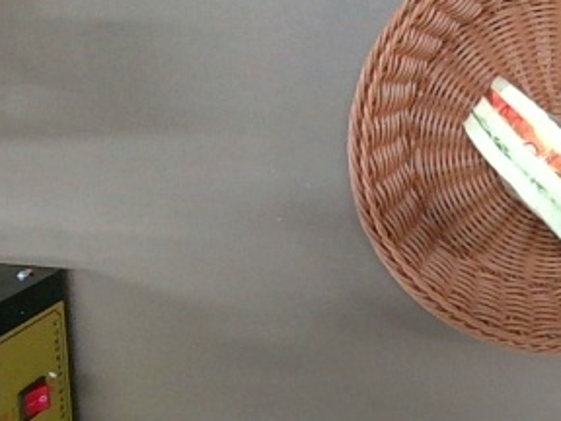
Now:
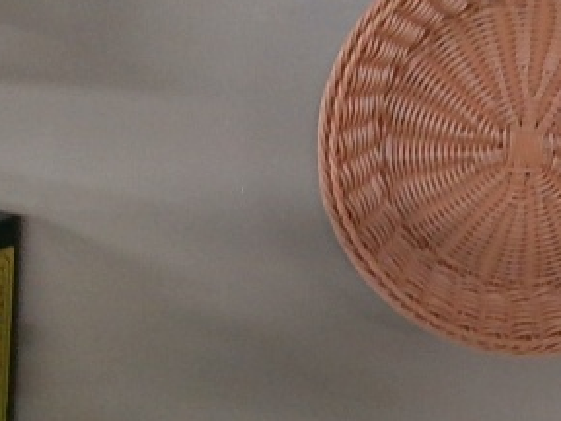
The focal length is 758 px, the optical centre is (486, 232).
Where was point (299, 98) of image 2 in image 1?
[324, 122]
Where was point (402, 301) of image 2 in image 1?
[450, 313]
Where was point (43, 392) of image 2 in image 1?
out of view
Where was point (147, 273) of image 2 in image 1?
[194, 312]
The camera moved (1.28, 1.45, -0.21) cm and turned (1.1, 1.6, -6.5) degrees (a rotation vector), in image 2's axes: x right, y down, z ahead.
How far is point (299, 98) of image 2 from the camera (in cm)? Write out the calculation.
Same point in image 1: (324, 122)
Lens distortion: small
With the camera's turn undone = (324, 122) rotated by (-1.1, -1.6, 6.5) degrees = (315, 117)
Parallax in y = 117 − 98 = 19 px
Pixels from centre = 117 − 232 = -115 px
Depth = (focal length × move down − pixels from centre × move ahead) / parallax = (758 × 1.45 − (-115) × (-0.21)) / 19 = (1099.1 − 24.15) / 19 = 1074.95 / 19 = 56.6 cm
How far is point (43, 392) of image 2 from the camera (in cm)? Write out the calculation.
Same point in image 1: out of view, so can't triangulate
Depth ≈ 61.9 cm
